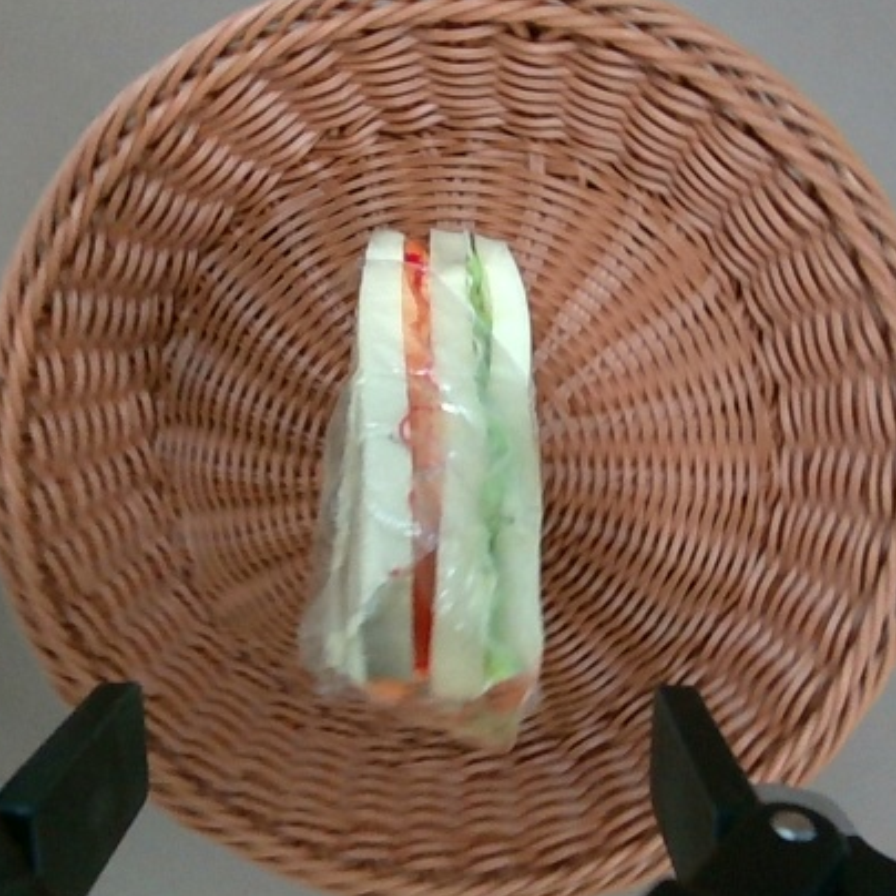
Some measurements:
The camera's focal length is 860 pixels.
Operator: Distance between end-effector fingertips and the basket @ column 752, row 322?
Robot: 7.3 in
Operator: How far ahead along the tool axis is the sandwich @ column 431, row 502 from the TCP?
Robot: 1.8 in
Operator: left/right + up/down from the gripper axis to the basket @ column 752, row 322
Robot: 4.3 in right, 2.5 in up
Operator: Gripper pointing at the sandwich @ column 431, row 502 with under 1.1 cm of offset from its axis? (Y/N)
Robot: N
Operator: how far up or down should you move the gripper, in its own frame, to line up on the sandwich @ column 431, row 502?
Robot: 1.0 in up
